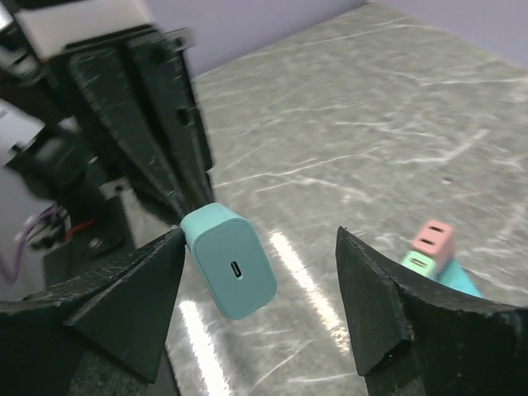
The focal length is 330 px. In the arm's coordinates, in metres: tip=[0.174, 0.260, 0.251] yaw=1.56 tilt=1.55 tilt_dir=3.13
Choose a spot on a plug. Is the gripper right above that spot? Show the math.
Plug: pixel (231, 264)
Going straight down, the gripper lands at: (258, 236)
Error right in the picture ~ -0.010 m
Error up in the picture ~ -0.016 m
Picture right, in the arm's axes = (cos(yaw), sin(yaw)) = (cos(1.56), sin(1.56)) = (0.011, 1.000)
Picture up, in the arm's axes = (-sin(yaw), cos(yaw)) = (-1.000, 0.011)
Move = error right * picture right + error up * picture up = -0.010 * (0.011, 1.000) + (-0.016) * (-1.000, 0.011) = (0.016, -0.010) m
New position = tip + move = (0.174, 0.260) + (0.016, -0.010) = (0.190, 0.250) m
Length of the move = sqrt(0.016**2 + (-0.010)**2) = 0.019 m
Lined up (within 0.02 m)? 0.019 < 0.02, so yes
